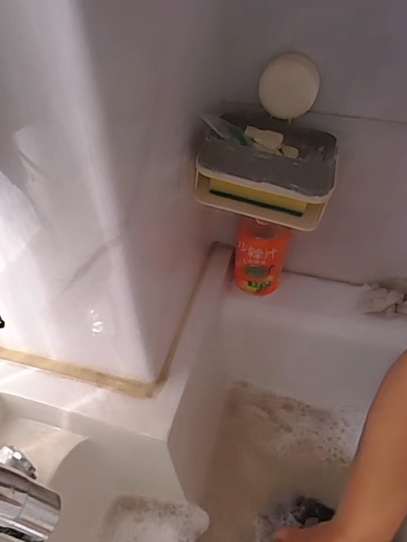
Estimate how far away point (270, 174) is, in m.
0.367
